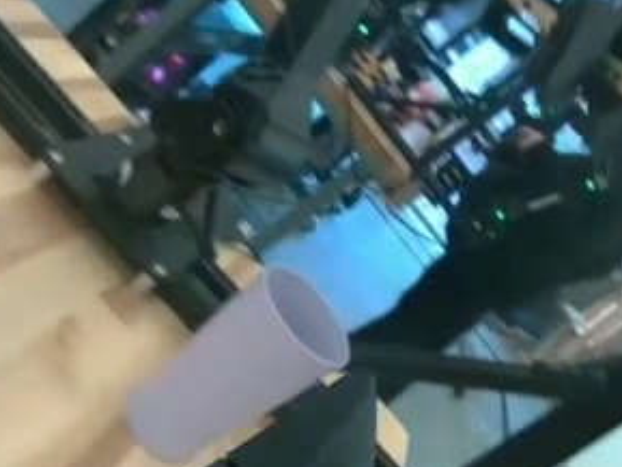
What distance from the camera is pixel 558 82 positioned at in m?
0.316

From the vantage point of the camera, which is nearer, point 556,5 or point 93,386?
point 556,5

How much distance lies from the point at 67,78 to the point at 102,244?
7.93 inches

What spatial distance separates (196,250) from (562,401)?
1.067 feet

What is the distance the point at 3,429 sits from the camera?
1.300 ft

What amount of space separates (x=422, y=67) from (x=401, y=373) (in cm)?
192.4

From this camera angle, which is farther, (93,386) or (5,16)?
(5,16)

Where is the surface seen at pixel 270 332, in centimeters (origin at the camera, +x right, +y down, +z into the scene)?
(-2.2, 5.8, 41.8)

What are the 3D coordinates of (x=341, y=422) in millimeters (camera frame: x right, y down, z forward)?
(4, 23, 83)

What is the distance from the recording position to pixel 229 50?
2.659 m

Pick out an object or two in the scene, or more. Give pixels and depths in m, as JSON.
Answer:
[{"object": "purple cup", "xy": [242, 377], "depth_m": 0.432}]

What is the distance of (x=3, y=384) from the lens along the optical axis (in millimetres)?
416

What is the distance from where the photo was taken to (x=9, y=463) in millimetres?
384

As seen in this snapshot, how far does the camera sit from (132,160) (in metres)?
0.577

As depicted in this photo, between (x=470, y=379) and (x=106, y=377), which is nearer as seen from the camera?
(x=106, y=377)

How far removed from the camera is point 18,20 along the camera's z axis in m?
0.696

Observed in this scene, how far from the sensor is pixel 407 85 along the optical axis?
225.6cm

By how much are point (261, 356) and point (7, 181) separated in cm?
23.7
